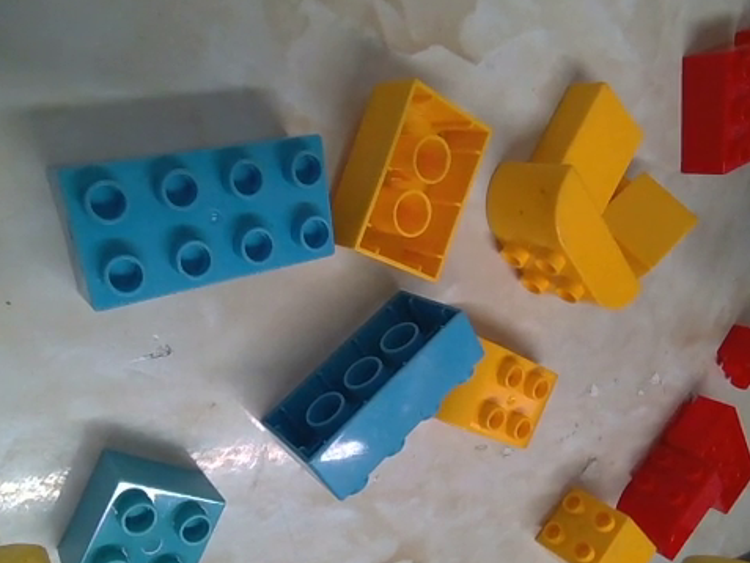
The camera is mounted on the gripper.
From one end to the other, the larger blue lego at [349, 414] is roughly 2.5 inches.
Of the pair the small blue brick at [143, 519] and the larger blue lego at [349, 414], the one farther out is the larger blue lego.
